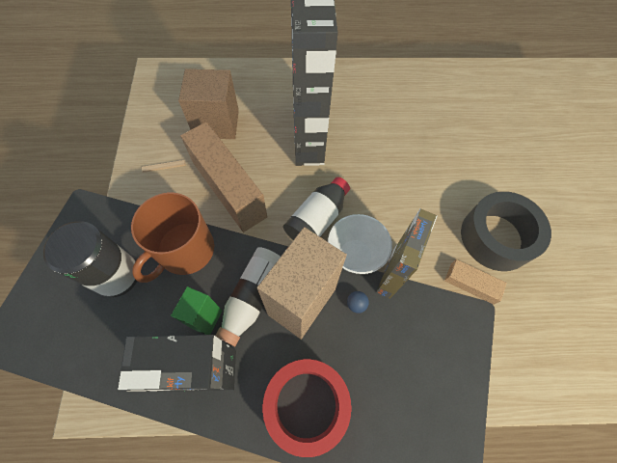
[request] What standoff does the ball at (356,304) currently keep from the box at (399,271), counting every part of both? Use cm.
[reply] 2.0 centimetres
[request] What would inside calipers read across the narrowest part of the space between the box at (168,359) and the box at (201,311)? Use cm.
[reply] 2.0 centimetres
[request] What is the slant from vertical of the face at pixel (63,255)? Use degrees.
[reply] 90 deg
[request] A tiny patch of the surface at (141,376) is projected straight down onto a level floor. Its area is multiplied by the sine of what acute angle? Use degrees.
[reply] 90 deg
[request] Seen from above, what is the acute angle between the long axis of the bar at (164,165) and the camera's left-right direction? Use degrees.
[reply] 12 deg
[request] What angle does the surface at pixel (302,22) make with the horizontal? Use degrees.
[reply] 0 deg
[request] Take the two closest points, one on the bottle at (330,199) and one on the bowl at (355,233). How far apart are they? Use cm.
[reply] 1.6 centimetres
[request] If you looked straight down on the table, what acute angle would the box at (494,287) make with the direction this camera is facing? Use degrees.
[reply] 65 deg
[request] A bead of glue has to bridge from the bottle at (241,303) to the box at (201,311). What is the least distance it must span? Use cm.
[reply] 0.8 centimetres
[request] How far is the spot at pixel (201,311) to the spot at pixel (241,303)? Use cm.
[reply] 5.7 centimetres
